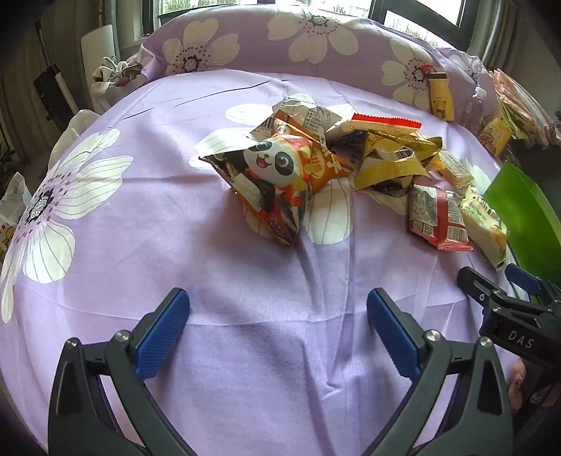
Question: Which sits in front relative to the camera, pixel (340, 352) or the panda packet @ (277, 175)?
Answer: Pixel (340, 352).

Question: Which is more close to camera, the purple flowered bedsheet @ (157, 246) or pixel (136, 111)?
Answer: The purple flowered bedsheet @ (157, 246).

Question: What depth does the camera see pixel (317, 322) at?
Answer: 99 mm.

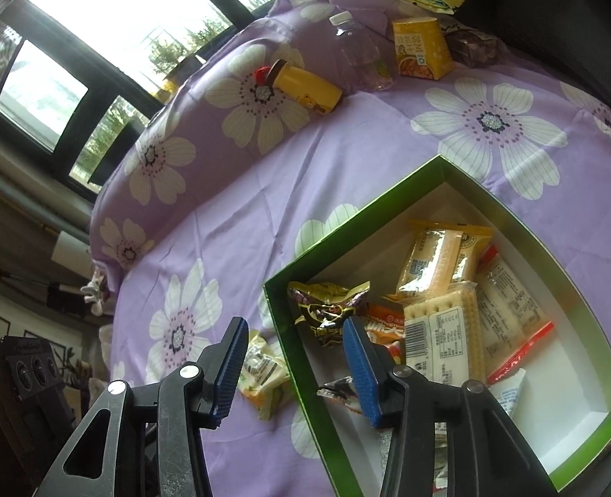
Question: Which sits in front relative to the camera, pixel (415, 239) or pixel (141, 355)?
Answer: Pixel (415, 239).

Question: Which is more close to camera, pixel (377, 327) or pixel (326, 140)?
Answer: Pixel (377, 327).

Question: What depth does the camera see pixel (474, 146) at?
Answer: 256 mm.

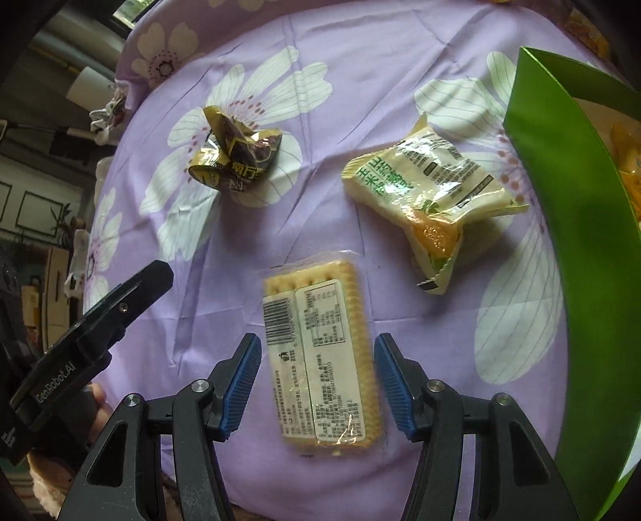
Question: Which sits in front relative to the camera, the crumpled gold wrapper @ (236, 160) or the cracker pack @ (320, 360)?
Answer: The cracker pack.

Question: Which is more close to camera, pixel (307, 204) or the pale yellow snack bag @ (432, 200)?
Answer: The pale yellow snack bag @ (432, 200).

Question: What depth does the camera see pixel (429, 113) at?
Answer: 137 mm.

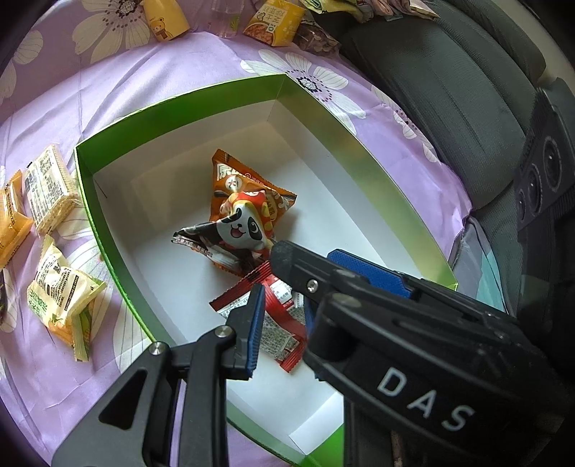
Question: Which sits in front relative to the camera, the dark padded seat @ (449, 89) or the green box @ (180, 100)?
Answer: The green box.

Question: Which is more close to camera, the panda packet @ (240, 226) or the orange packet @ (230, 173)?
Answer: The panda packet.

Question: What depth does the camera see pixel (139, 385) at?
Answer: 49 mm.

